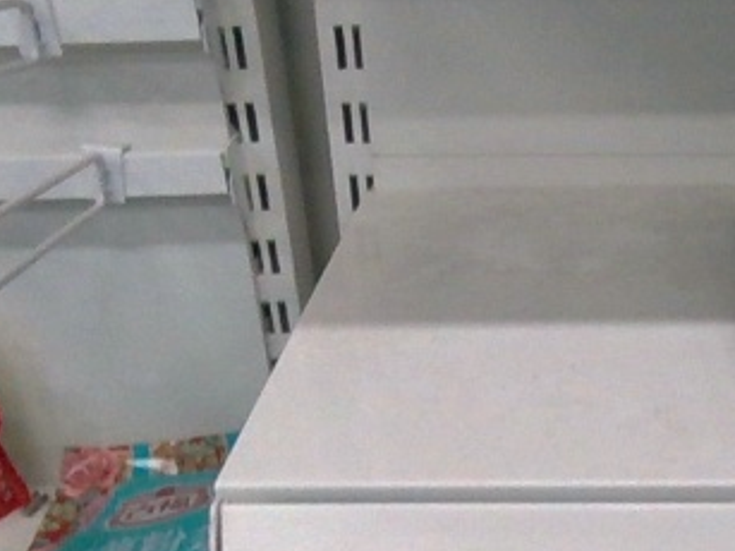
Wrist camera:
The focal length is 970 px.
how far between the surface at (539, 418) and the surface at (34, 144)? That's roughly 42.8 cm.
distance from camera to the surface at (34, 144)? Roughly 68.5 cm from the viewpoint.
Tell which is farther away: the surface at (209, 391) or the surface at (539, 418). That would be the surface at (209, 391).
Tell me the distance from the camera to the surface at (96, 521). 70.9 cm, roughly.
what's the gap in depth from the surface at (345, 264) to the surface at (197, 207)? About 13.7 cm.
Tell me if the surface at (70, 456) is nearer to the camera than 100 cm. yes
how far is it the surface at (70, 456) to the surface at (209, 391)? I'd say 12.3 cm.
